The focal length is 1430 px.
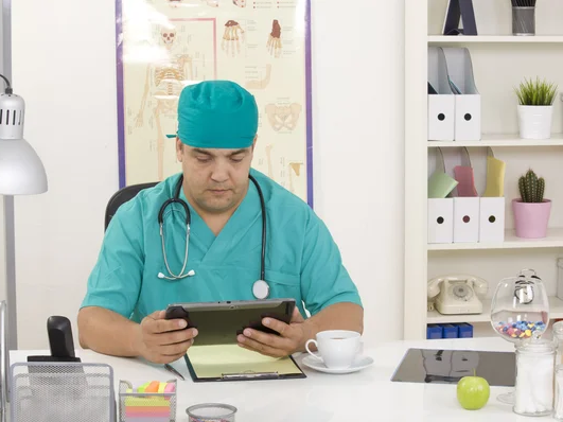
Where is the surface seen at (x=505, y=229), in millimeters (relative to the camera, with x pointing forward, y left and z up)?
(5602, -875, -73)

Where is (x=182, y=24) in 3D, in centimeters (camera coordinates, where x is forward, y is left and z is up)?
(522, 36, 68)

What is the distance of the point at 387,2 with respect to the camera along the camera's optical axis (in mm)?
5303

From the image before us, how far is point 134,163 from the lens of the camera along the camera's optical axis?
5.26 meters

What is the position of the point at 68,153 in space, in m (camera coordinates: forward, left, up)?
(5.24, 0.78, 0.21)

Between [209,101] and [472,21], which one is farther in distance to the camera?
[472,21]

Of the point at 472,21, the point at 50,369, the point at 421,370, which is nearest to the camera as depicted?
the point at 50,369

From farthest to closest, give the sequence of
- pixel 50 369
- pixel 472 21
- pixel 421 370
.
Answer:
pixel 472 21
pixel 421 370
pixel 50 369

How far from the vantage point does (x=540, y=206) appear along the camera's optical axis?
5254mm

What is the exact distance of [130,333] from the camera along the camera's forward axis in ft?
10.5

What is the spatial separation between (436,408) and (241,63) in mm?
2678

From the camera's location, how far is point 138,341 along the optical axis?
3.16 m

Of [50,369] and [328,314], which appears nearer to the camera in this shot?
[50,369]

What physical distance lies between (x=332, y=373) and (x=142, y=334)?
418 millimetres

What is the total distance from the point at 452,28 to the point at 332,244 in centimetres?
169

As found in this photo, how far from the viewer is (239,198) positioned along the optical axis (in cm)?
360

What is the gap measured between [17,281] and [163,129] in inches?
30.5

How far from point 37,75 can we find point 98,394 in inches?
116

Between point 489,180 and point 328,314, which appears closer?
point 328,314

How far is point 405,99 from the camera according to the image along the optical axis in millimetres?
5353

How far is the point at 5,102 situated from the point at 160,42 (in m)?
2.43

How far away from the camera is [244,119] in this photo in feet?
11.4

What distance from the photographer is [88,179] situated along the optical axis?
5260 mm
